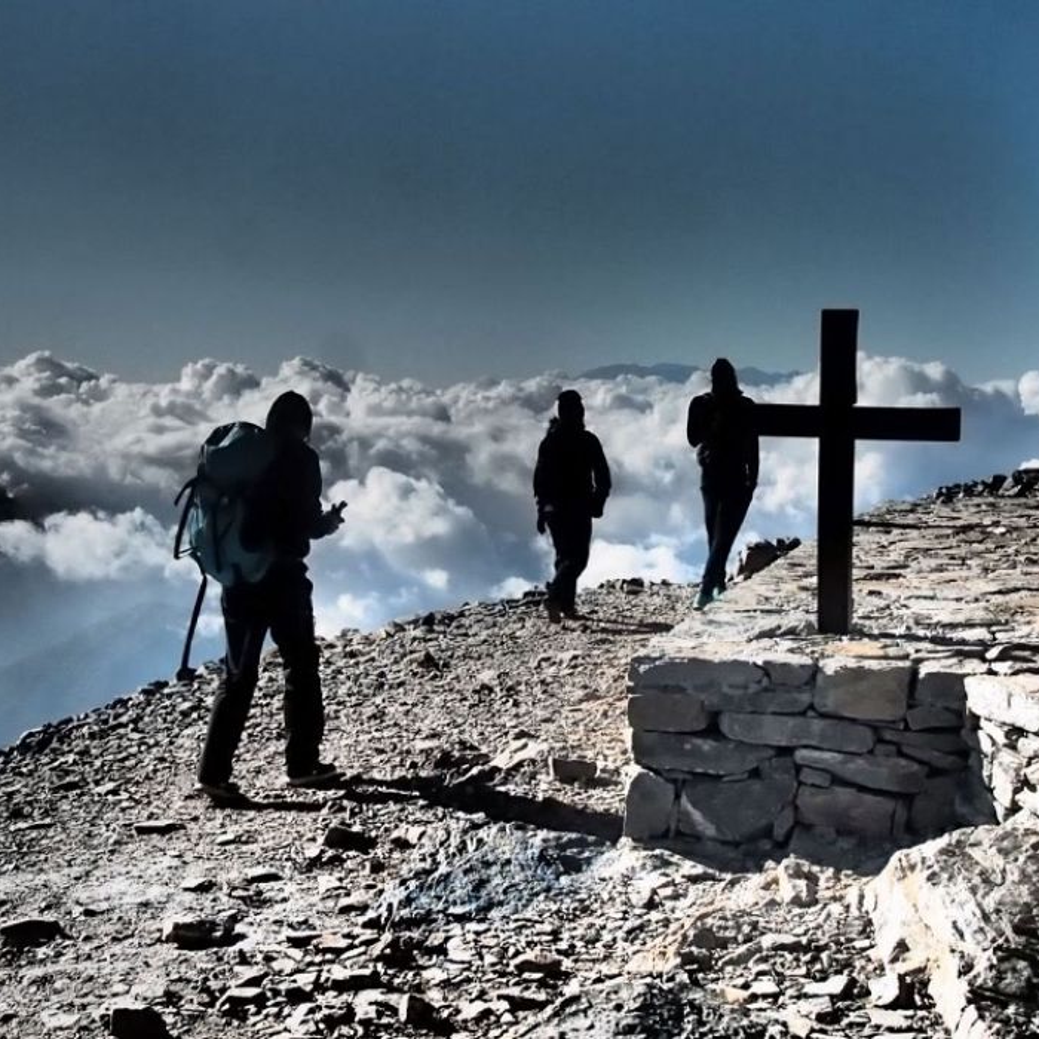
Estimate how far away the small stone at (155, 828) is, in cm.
652.7
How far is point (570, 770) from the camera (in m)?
6.316
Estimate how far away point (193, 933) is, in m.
4.727
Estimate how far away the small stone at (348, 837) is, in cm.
574.6
